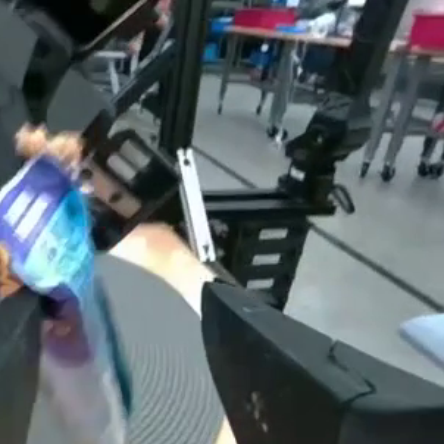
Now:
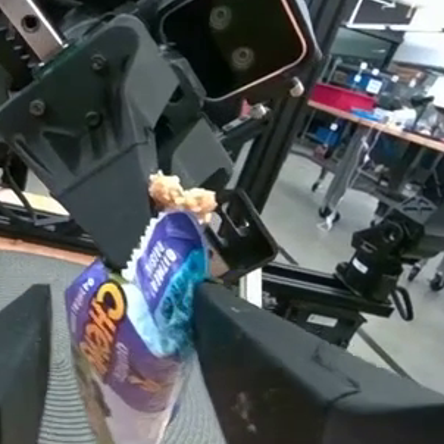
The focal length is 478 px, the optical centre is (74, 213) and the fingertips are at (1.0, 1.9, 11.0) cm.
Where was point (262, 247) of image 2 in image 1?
[163, 177]
